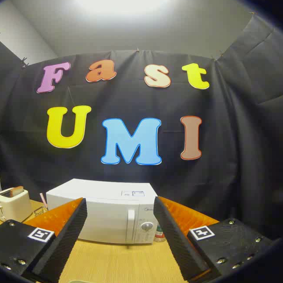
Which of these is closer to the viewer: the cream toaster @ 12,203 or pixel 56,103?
the cream toaster @ 12,203
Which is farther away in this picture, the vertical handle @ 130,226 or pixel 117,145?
pixel 117,145
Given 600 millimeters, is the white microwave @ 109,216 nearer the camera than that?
yes
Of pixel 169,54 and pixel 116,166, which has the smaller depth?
pixel 116,166
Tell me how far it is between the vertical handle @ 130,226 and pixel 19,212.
approx. 516 millimeters
